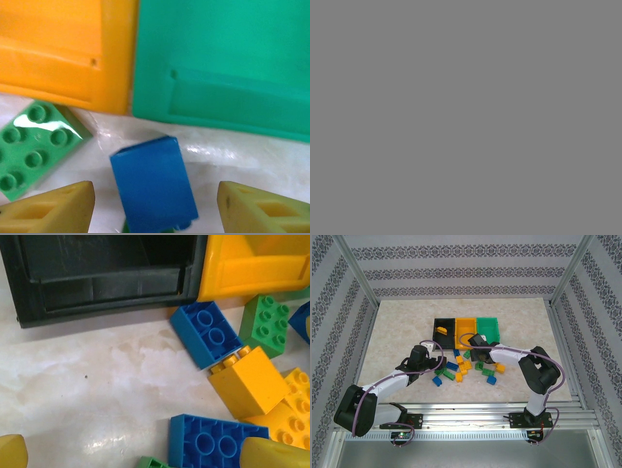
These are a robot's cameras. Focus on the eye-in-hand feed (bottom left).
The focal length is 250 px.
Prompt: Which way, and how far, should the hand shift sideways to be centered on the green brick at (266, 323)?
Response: right: 0.110 m

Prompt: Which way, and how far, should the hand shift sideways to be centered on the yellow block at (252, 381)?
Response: right: 0.080 m

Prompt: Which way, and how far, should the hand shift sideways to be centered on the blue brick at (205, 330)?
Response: right: 0.055 m

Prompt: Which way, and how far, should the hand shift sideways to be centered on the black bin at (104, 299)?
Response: left: 0.018 m

